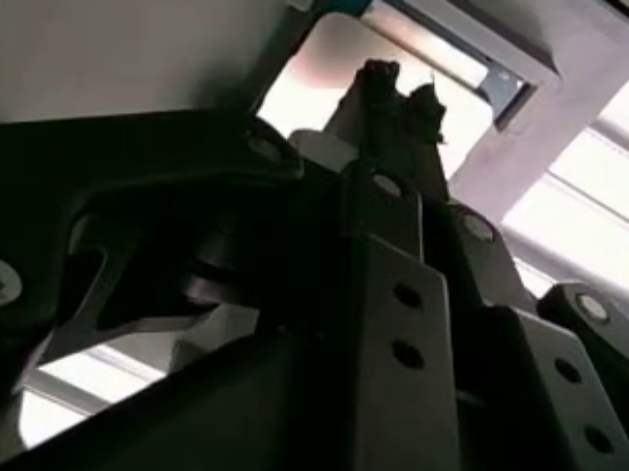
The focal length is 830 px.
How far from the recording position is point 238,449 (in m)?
0.07

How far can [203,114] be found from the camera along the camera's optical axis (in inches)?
4.52

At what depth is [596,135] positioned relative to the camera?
0.20 metres

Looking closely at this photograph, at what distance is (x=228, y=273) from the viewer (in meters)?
0.11

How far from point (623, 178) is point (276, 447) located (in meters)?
0.15

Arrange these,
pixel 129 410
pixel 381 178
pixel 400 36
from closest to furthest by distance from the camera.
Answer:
1. pixel 129 410
2. pixel 381 178
3. pixel 400 36

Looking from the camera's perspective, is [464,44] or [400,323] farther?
[464,44]

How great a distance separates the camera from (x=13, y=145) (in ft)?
0.30

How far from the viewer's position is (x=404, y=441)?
0.237 ft

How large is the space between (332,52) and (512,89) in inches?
1.54

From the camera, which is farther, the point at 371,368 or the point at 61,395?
the point at 61,395

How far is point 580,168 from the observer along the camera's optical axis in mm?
203

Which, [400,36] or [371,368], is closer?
[371,368]

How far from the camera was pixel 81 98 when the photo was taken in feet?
0.62

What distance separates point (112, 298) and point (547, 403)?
0.06 m

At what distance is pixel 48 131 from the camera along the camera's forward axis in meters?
0.10

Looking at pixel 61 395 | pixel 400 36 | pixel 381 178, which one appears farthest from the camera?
pixel 61 395

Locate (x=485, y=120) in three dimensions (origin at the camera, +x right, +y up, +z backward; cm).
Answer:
(3.6, 2.4, -17.3)

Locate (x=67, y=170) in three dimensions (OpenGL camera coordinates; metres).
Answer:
(-0.028, 0.007, -0.093)

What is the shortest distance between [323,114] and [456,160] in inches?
1.20

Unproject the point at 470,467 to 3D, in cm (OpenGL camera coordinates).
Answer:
(1.6, -2.3, -8.4)

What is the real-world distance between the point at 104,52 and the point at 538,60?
0.10 meters
